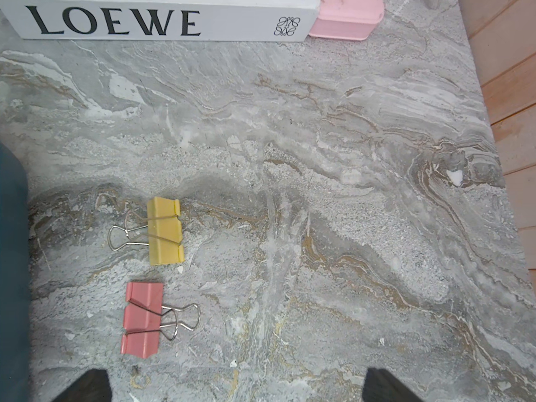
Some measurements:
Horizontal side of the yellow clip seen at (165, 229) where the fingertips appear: right
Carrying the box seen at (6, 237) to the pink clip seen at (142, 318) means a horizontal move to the right in the frame.
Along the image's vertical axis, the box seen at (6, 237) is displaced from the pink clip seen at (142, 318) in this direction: up.
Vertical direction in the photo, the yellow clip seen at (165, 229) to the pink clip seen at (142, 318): down.
